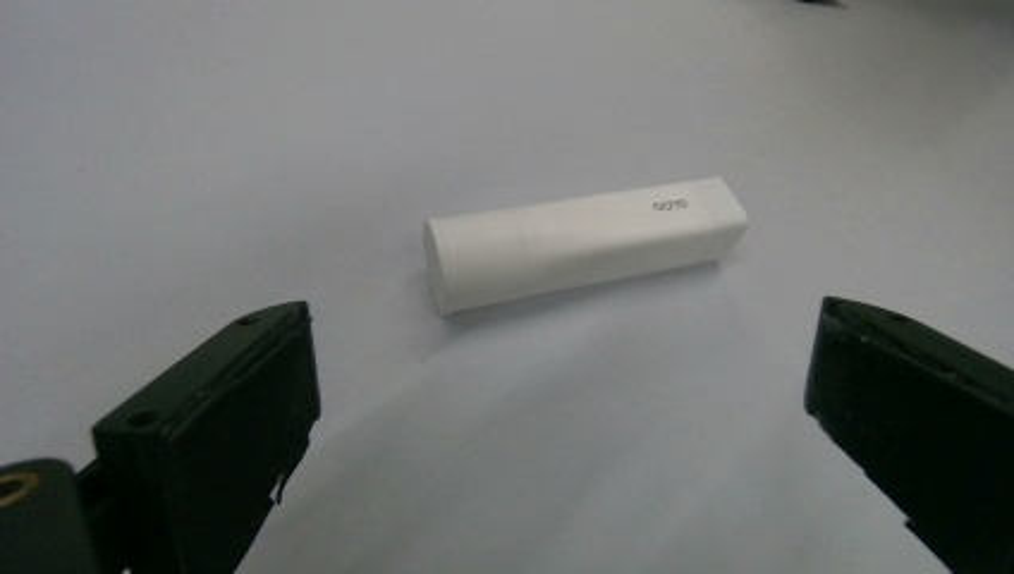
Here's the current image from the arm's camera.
The small white rectangular plastic stick: how long? No need to be exact.
Answer:
approximately 9 centimeters
What's the range from the camera to the small white rectangular plastic stick? No need to be exact.
Answer:
approximately 14 centimeters
Does the small white rectangular plastic stick stretch wider than 4 centimeters? Yes or no?
Answer:
no
